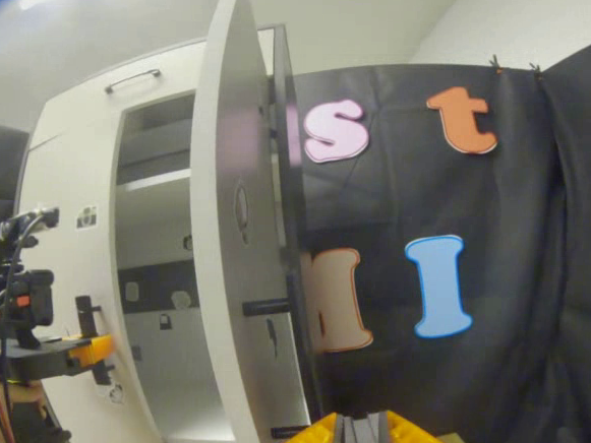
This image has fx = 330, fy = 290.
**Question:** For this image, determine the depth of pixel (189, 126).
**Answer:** The depth is 0.611 m.

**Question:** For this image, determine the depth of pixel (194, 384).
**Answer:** The depth is 0.650 m.

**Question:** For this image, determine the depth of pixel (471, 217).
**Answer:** The depth is 0.674 m.

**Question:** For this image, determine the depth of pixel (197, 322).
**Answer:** The depth is 0.681 m.

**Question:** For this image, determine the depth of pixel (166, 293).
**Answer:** The depth is 0.704 m.

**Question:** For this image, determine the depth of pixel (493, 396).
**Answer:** The depth is 0.576 m.

